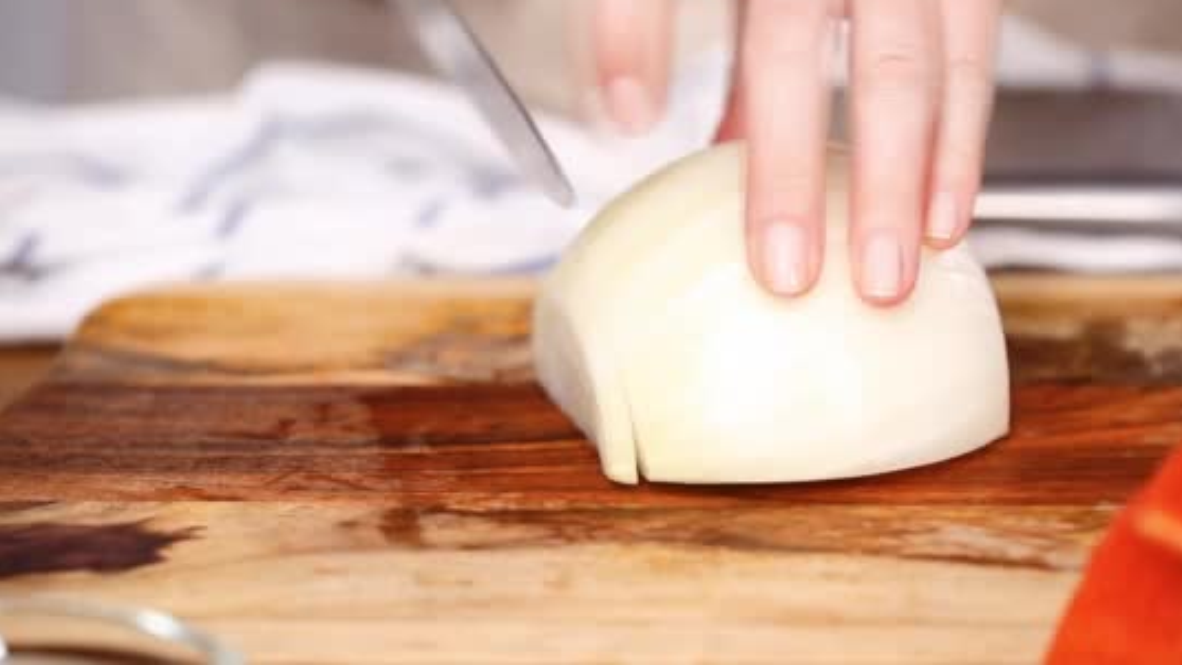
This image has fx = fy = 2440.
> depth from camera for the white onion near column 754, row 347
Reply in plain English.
That's 455 millimeters.
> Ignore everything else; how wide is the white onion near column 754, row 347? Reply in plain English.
I'd estimate 90 millimeters.
